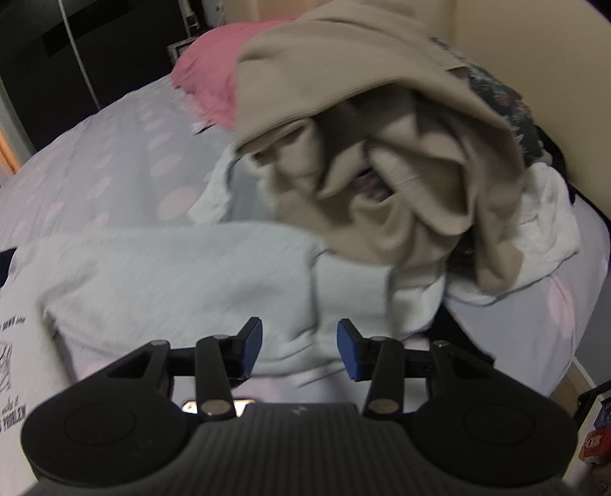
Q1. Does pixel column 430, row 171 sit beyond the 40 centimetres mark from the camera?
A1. no

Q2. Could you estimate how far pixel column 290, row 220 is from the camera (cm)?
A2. 26.2

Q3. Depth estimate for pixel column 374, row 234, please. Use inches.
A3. 8.9

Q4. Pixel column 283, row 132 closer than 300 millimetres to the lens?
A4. yes

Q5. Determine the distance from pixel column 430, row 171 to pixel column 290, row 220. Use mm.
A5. 132

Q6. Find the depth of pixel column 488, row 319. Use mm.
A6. 254

